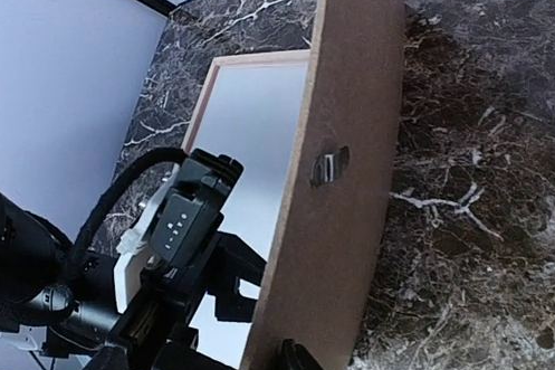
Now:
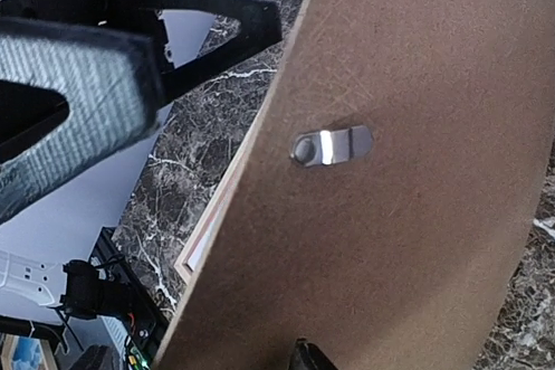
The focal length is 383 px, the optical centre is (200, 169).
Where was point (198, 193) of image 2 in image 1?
hidden
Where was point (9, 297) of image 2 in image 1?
out of view
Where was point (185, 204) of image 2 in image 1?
hidden
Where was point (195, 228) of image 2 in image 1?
hidden
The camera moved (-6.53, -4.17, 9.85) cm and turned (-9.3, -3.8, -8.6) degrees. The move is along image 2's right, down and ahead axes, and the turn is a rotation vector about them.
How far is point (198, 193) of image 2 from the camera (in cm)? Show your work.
Match in image 1: hidden, so can't triangulate
Estimated depth ≈ 59.0 cm
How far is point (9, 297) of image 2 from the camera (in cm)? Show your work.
Match in image 1: out of view, so can't triangulate
Estimated depth ≈ 73.4 cm
